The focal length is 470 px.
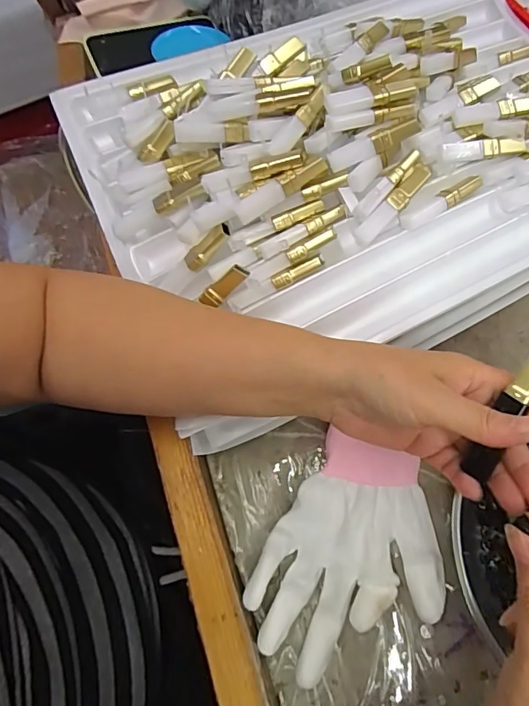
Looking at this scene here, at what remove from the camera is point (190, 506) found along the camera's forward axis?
36.2 cm

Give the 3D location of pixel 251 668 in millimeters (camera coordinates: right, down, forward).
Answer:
(1, 188, 323)

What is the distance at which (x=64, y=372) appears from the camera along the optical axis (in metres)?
0.328

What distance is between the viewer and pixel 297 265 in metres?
0.334

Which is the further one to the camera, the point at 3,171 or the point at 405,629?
the point at 3,171

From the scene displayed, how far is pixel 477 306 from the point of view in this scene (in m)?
0.344

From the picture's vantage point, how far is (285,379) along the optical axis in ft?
0.903

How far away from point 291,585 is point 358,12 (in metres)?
0.494

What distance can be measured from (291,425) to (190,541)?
0.342ft

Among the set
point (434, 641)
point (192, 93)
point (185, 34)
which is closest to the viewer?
point (434, 641)

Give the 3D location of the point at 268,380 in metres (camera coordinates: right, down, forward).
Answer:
(0.009, 0.012, 0.281)

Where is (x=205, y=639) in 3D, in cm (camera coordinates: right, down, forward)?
(-2.7, 17.5, 33.5)

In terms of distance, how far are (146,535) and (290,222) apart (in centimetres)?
27.7

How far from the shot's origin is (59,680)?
325 millimetres

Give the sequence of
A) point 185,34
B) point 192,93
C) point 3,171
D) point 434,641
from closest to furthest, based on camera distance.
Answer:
point 434,641 → point 192,93 → point 185,34 → point 3,171

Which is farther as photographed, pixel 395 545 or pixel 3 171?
pixel 3 171

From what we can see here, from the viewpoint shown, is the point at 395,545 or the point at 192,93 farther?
the point at 192,93

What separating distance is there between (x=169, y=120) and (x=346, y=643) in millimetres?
395

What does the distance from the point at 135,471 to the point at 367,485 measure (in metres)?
0.214

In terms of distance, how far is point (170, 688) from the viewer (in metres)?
0.382

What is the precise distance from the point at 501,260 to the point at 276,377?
0.603ft

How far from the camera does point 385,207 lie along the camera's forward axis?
0.325m

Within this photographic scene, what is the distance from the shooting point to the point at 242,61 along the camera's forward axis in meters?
0.352
